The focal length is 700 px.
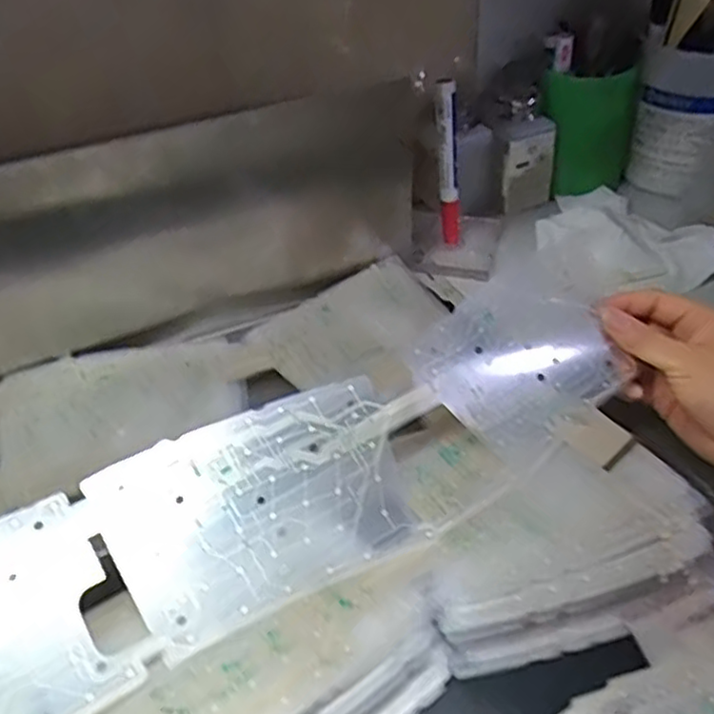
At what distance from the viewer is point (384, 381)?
1.585 feet

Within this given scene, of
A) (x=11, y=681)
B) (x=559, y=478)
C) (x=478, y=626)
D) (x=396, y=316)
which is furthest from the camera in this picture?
(x=396, y=316)

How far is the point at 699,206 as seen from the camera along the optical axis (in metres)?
0.57

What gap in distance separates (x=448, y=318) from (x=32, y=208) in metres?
0.28

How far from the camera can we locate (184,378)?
50.1 cm

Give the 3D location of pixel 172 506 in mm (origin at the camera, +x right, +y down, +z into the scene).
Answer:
(-93, 76, 353)

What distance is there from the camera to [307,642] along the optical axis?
324 mm

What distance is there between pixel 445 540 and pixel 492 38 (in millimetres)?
459

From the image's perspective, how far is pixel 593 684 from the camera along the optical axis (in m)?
0.34

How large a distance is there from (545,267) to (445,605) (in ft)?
1.09

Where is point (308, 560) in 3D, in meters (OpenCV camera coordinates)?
(-0.024, 0.102, 0.353)

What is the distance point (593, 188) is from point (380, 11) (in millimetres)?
261

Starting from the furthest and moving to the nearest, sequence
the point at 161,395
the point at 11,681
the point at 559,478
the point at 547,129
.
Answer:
the point at 547,129
the point at 161,395
the point at 559,478
the point at 11,681

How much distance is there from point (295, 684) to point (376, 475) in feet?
0.37

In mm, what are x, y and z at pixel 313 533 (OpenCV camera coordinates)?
(-22, 91, 360)

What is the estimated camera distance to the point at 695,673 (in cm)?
33.4

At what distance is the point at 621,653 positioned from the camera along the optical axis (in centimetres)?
34.3

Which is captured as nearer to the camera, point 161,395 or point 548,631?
point 548,631

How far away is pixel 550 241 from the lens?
607 mm

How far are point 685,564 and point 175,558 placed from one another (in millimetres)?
255

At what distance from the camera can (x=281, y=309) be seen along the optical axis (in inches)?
22.02

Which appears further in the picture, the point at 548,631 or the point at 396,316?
the point at 396,316
